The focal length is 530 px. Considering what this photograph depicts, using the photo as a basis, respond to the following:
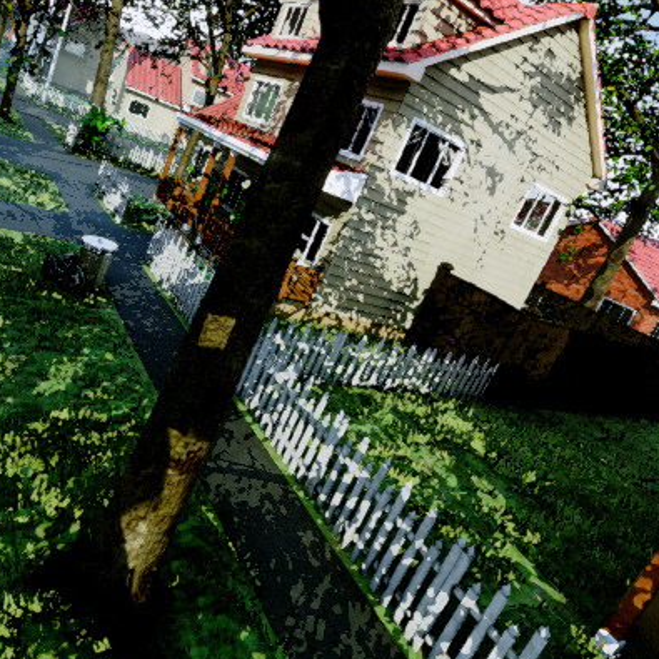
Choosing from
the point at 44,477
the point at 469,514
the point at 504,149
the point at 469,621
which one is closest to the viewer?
the point at 44,477

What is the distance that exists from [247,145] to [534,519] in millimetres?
9755

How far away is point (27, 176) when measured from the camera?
15282 mm

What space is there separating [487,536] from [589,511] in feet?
10.2

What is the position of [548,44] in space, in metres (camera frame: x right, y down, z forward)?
(5.36, -7.10, 13.26)

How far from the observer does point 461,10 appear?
1199cm

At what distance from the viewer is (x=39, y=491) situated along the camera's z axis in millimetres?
5126

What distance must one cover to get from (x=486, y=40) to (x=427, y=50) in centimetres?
155

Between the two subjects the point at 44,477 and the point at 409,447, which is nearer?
the point at 44,477

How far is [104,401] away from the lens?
677 centimetres

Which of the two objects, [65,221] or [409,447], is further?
[65,221]

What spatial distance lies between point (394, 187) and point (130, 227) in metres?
7.63

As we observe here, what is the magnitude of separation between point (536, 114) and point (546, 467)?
8.92m

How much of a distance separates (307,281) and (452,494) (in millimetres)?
6236

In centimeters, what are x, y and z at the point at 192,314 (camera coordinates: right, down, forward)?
(-268, -32, 1016)

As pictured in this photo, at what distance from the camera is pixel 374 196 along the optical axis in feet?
41.4

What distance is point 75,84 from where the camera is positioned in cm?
5586

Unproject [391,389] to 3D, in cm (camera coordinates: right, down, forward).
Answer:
(122, 119, 1146)

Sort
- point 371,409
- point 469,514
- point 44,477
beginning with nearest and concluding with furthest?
point 44,477 < point 469,514 < point 371,409

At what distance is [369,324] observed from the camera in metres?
14.6

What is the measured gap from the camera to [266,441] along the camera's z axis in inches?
304

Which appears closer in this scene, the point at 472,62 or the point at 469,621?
the point at 469,621

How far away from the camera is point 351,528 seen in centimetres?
634
